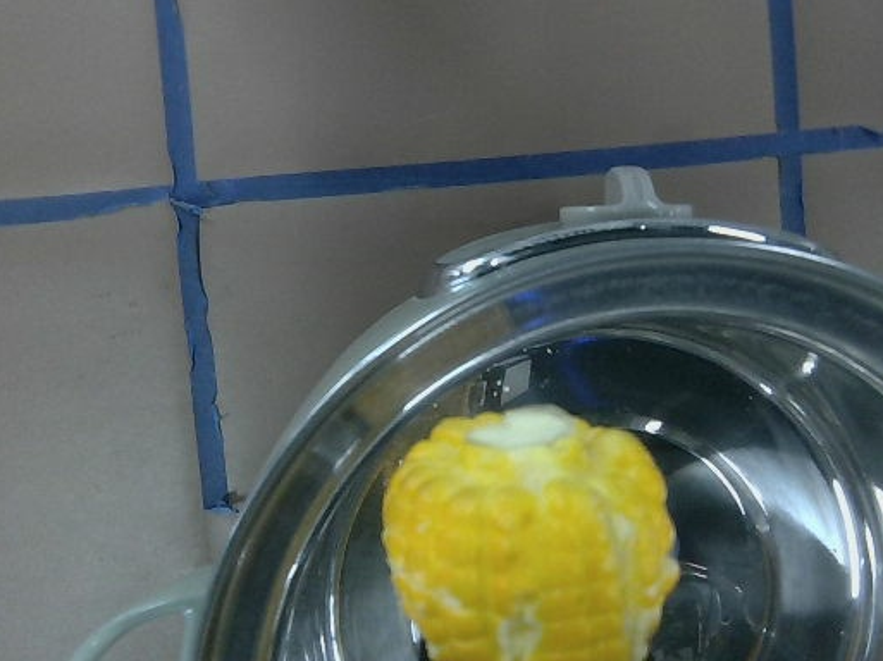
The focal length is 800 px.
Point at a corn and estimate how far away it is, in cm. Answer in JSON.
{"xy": [531, 531], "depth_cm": 12.0}
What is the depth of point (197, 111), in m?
0.302
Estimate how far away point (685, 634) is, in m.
0.292
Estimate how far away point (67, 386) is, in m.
0.308
